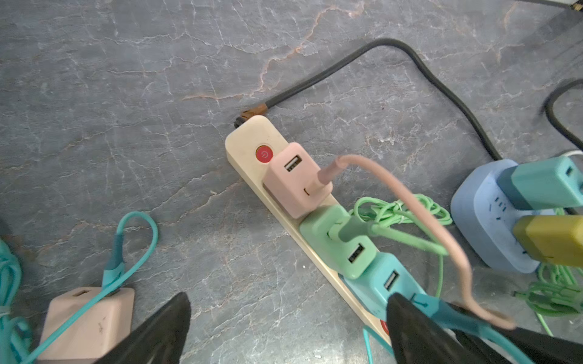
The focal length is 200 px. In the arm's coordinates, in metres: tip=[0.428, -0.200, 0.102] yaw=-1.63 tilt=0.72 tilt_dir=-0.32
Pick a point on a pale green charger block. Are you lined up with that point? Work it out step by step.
Pale green charger block: at (349, 257)
Going straight down, the gripper lands at: (266, 267)
Error right in the picture ≈ 0.040 m
Error up in the picture ≈ 0.015 m
Picture right, in the arm's axes = (cos(yaw), sin(yaw)) = (cos(-1.63), sin(-1.63)) = (-0.059, -0.998)
Picture up, in the arm's axes = (-sin(yaw), cos(yaw)) = (0.998, -0.059)
Move = error right · picture right + error up · picture up = 0.040 · (-0.059, -0.998) + 0.015 · (0.998, -0.059) = (0.013, -0.041) m
New position = tip + move = (0.428, -0.200) + (0.013, -0.041) = (0.441, -0.241) m
Length of the move = √(0.013² + (-0.041)²) = 0.043 m
Lined up (within 0.02 m)? 0.043 ≥ 0.02, so no
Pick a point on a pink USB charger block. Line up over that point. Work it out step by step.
Pink USB charger block: at (292, 168)
Going straight down, the gripper lands at: (266, 267)
Error right in the picture ≈ 0.006 m
Error up in the picture ≈ 0.065 m
Picture right, in the arm's axes = (cos(yaw), sin(yaw)) = (cos(-1.63), sin(-1.63)) = (-0.059, -0.998)
Picture up, in the arm's axes = (-sin(yaw), cos(yaw)) = (0.998, -0.059)
Move = error right · picture right + error up · picture up = 0.006 · (-0.059, -0.998) + 0.065 · (0.998, -0.059) = (0.065, -0.010) m
New position = tip + move = (0.428, -0.200) + (0.065, -0.010) = (0.493, -0.210) m
Length of the move = √(0.065² + (-0.010)²) = 0.066 m
Lined up before the move (within 0.02 m)? 0.066 ≥ 0.02, so no
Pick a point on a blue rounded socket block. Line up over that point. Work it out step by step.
Blue rounded socket block: at (484, 214)
Going straight down, the gripper lands at: (266, 267)
Error right in the picture ≈ 0.222 m
Error up in the picture ≈ 0.046 m
Picture right, in the arm's axes = (cos(yaw), sin(yaw)) = (cos(-1.63), sin(-1.63)) = (-0.059, -0.998)
Picture up, in the arm's axes = (-sin(yaw), cos(yaw)) = (0.998, -0.059)
Move = error right · picture right + error up · picture up = 0.222 · (-0.059, -0.998) + 0.046 · (0.998, -0.059) = (0.033, -0.224) m
New position = tip + move = (0.428, -0.200) + (0.033, -0.224) = (0.461, -0.424) m
Length of the move = √(0.033² + (-0.224)²) = 0.226 m
Lined up before the move (within 0.02 m)? 0.226 ≥ 0.02, so no
